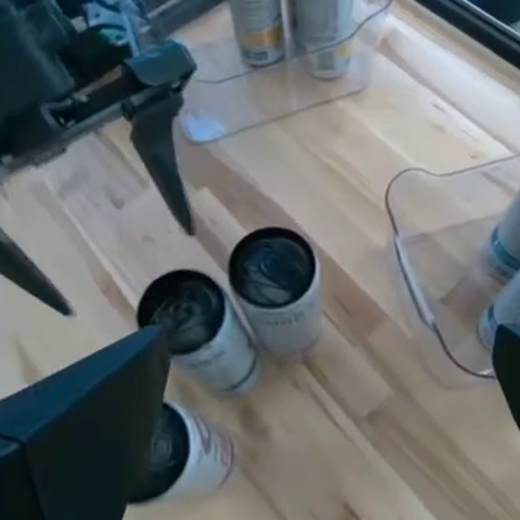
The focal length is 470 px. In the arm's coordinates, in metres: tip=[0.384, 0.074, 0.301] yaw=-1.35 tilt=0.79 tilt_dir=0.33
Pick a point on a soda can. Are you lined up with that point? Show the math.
Soda can: pixel (273, 261)
Spot straight below the gripper: (347, 439)
Offset right in the image: about -0.040 m
Offset up in the image: about 0.092 m
Image right, in the arm's axes = (cos(yaw), sin(yaw)) = (cos(-1.35), sin(-1.35)) = (0.219, -0.976)
Image up, in the arm's axes = (-sin(yaw), cos(yaw)) = (0.976, 0.219)
Move = offset right * image right + offset up * image up = -0.040 * (0.219, -0.976) + 0.092 * (0.976, 0.219) = (0.081, 0.059) m
Goal = tip + move = (0.384, 0.074) + (0.081, 0.059) = (0.465, 0.133) m
Distance to move = sqrt(0.081^2 + 0.059^2) = 0.100 m
Lined up (within 0.02 m)? 0.100 >= 0.02, so no
